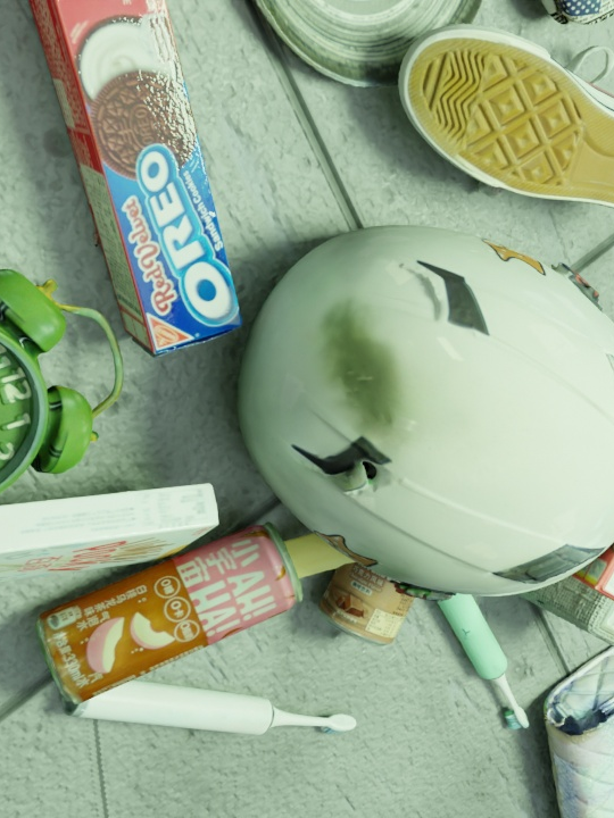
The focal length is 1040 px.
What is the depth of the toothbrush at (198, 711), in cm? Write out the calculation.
Edges: (92, 698), (357, 724)
Actual size parallel to the image plane ≈ 17.9 cm
Apparent size = √((357 - 92)² + (724 - 698)²) = 266 px
Distance = focal length · actual size / apparent size = 1040 · 17.9 / 266 = 70.0 cm
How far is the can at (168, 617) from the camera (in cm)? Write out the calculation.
Edges: (48, 668), (288, 556)
Actual size parallel to the image plane ≈ 15.9 cm
Apparent size = √((288 - 48)² + (668 - 556)²) = 265 px
Distance = focal length · actual size / apparent size = 1040 · 15.9 / 265 = 62.4 cm
